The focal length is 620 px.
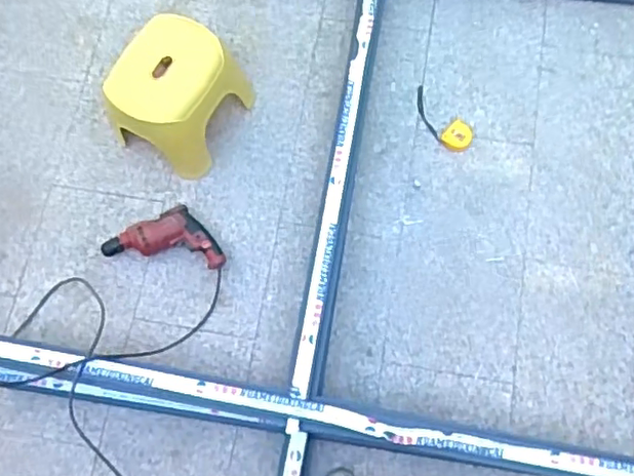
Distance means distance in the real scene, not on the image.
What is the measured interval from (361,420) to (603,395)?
579 millimetres

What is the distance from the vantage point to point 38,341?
1.449 metres

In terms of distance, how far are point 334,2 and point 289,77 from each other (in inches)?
11.22

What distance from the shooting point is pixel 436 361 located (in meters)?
1.408

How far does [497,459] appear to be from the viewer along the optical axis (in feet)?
3.885

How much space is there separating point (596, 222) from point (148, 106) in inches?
43.43

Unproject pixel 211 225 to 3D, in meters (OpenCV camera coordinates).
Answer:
(-0.258, -0.032, 1.523)

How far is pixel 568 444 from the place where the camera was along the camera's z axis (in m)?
1.340

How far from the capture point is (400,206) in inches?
60.34

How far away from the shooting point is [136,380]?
4.091 ft

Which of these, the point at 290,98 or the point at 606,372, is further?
the point at 290,98

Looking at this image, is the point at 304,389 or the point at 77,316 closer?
the point at 304,389

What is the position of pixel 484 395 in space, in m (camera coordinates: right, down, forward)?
(0.374, 0.351, 1.384)

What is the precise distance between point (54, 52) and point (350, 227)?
0.958m

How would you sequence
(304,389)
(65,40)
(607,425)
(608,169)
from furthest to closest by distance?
(65,40) → (608,169) → (607,425) → (304,389)

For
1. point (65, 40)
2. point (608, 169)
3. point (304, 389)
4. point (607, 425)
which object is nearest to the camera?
point (304, 389)

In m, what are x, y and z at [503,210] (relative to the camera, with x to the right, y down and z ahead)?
(0.456, -0.067, 1.518)

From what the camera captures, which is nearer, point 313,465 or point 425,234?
point 313,465

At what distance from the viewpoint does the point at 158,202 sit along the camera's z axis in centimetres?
154.8

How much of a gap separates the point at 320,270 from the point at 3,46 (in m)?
1.127

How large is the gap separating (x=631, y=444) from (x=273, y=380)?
2.591 ft

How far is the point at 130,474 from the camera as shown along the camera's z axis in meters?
1.345

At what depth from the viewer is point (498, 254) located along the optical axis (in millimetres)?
1480
